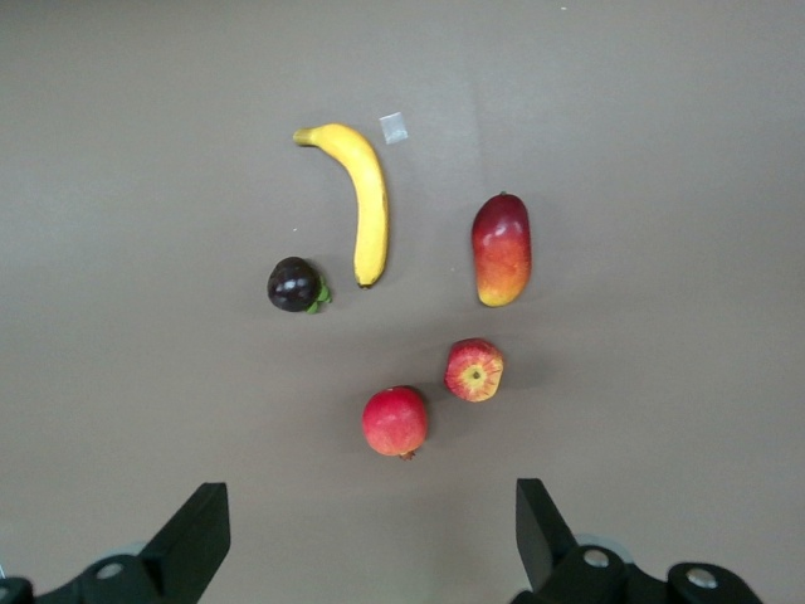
If the image were flipped left-to-right, on which side of the banana located at [340, 141] would the apple located at [473, 371] be, right or left?
Answer:
Left.
After rotating the image 360 degrees, does the banana located at [340, 141] appear to the left of the apple located at [473, 371]?
Answer:
Yes.
